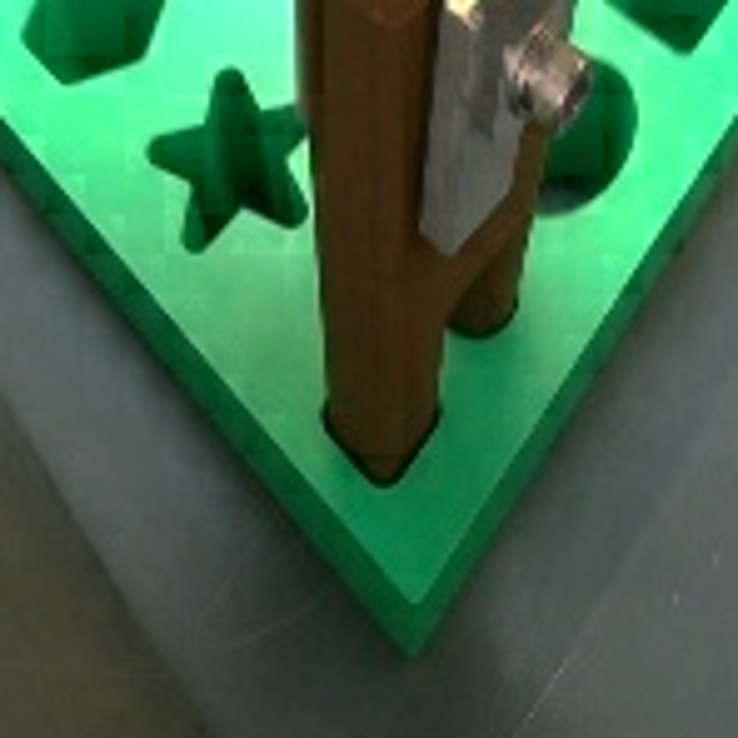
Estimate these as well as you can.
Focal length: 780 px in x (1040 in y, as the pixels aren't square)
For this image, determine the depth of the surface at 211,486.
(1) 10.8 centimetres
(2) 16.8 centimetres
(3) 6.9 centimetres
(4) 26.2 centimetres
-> (4) 26.2 centimetres
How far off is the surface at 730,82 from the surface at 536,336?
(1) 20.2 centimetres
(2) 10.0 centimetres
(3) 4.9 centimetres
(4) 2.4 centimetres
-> (2) 10.0 centimetres
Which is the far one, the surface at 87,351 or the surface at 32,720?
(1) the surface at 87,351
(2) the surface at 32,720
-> (1) the surface at 87,351
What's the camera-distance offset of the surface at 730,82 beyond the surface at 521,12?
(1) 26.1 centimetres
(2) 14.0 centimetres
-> (2) 14.0 centimetres
